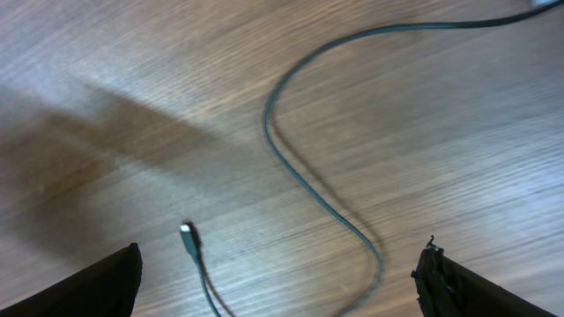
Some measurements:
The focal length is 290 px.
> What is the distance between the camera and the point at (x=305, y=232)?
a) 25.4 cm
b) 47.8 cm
a
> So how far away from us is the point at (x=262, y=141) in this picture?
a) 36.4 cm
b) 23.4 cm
b
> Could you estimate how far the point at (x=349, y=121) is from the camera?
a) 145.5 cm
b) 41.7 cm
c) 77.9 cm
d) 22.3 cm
d
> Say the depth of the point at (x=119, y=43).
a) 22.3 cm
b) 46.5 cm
a
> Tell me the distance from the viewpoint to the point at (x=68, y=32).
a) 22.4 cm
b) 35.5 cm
a
